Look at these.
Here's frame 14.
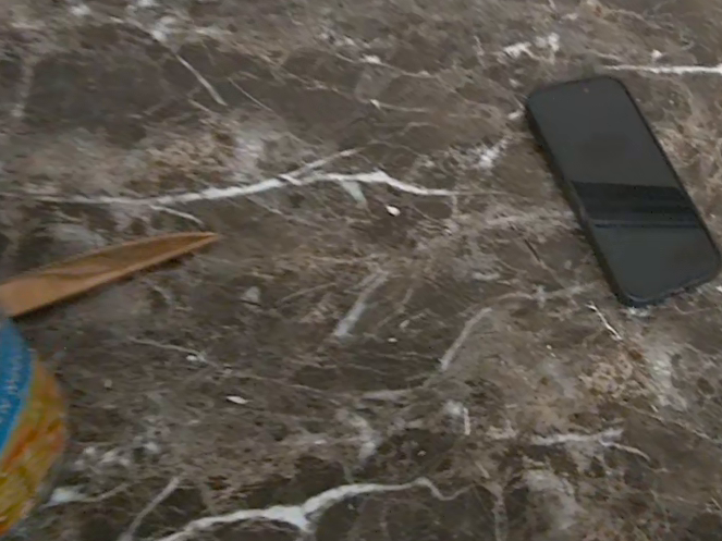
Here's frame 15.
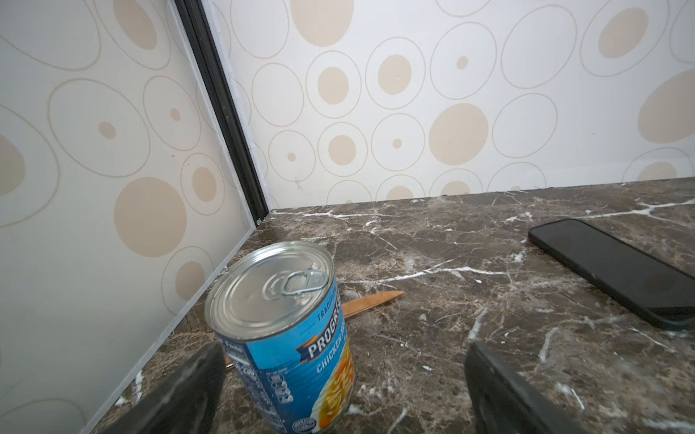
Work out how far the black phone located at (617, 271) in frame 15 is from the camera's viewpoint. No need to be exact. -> 25 cm
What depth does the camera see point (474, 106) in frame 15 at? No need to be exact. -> 43 cm
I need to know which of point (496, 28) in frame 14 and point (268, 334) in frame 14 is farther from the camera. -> point (496, 28) in frame 14
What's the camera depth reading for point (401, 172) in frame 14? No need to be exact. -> 43 cm
